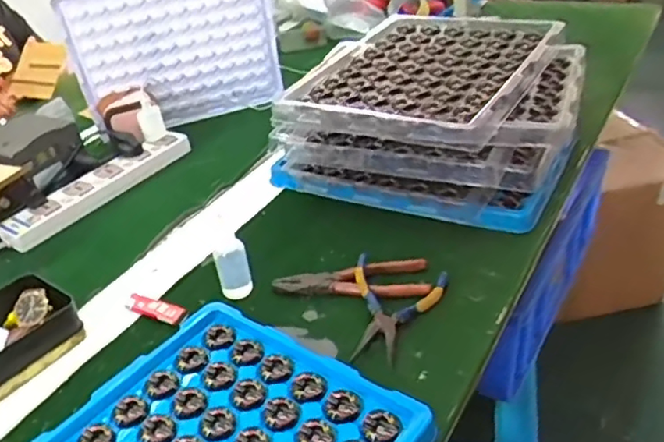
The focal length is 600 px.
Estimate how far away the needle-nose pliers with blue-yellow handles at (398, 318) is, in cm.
61.2
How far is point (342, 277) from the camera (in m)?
0.65
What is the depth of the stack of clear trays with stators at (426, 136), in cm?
83.5
